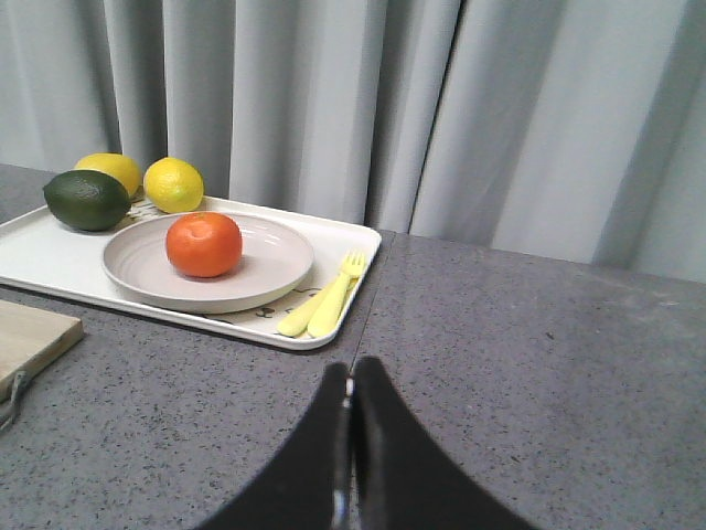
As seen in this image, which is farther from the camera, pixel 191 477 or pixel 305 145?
pixel 305 145

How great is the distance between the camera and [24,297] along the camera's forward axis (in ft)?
1.571

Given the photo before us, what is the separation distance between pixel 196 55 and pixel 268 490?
0.662 m

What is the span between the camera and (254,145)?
671mm

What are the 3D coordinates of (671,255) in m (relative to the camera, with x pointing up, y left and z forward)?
(-0.003, -0.370, 0.640)

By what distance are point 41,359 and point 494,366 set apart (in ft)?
1.121

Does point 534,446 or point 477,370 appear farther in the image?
point 477,370

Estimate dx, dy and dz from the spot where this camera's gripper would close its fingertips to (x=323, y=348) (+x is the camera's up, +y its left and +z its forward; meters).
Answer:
(-0.047, 0.028, 0.328)

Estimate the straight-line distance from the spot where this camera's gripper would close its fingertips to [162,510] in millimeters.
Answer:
231

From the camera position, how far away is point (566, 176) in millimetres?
622

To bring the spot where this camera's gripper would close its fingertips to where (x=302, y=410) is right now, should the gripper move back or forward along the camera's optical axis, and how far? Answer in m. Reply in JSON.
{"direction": "forward", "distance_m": 0.256}

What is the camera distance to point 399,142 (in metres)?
0.643

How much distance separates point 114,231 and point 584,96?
21.20 inches

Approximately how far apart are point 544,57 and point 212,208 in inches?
17.05

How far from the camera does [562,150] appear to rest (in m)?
0.614

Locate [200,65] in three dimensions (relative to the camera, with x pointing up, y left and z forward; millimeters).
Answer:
(226, 189, 657)

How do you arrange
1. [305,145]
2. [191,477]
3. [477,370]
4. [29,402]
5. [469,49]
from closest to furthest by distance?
[191,477]
[29,402]
[477,370]
[469,49]
[305,145]

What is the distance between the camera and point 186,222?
0.506m

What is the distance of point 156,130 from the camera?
74.1 cm

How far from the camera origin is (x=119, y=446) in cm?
33.0

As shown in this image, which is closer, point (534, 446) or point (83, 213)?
point (534, 446)

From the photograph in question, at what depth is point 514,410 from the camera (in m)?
0.397

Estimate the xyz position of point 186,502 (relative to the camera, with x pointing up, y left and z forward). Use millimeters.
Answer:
(-137, 93, 299)

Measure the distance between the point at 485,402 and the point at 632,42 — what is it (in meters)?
0.401

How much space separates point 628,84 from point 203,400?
0.514 m

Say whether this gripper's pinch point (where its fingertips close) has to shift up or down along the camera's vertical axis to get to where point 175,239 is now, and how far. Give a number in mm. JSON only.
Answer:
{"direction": "up", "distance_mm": 45}

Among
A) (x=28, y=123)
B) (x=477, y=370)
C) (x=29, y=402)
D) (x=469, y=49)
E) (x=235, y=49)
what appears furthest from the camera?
(x=28, y=123)
